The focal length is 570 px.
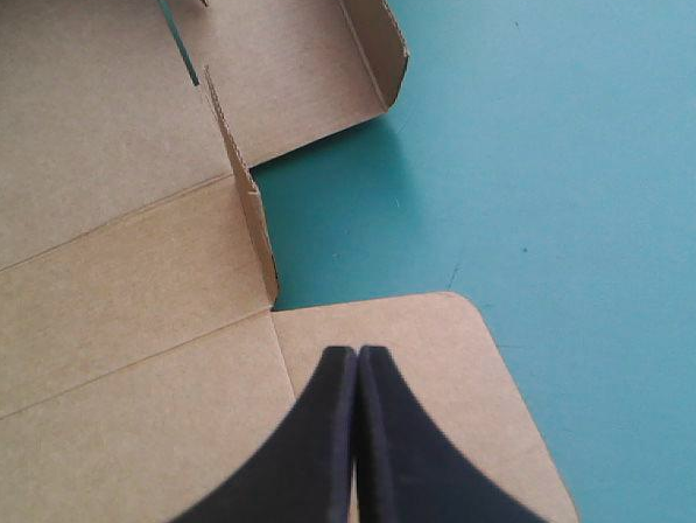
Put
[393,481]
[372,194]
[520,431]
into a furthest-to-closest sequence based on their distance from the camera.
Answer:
[372,194], [520,431], [393,481]

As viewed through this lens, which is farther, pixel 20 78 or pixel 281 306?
pixel 20 78

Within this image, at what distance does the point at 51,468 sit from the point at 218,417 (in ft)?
0.283

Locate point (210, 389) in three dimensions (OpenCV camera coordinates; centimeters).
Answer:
(-7.0, 6.5, 30.0)

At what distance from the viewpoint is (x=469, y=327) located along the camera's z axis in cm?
29.1

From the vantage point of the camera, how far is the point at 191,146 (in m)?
0.374

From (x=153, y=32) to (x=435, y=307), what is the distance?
0.299 meters

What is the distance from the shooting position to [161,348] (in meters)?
0.314

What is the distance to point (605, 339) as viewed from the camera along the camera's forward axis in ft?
0.908

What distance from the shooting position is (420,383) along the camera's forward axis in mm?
282

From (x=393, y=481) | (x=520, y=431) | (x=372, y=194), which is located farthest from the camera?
(x=372, y=194)

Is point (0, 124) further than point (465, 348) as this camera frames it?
Yes

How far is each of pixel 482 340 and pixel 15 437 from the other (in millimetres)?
243

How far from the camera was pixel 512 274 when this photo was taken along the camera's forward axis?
0.985ft

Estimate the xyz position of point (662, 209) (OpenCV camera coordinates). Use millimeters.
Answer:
(164, -27, 301)

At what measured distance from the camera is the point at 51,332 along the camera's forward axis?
1.077ft

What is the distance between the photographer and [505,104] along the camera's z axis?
13.81 inches

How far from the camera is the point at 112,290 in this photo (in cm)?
33.4

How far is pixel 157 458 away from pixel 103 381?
54mm

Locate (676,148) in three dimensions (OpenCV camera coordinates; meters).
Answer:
(0.180, -0.062, 0.315)

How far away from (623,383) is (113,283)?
0.273 metres

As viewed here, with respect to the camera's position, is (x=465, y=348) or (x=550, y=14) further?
(x=550, y=14)

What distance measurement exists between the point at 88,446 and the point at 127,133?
20.0cm
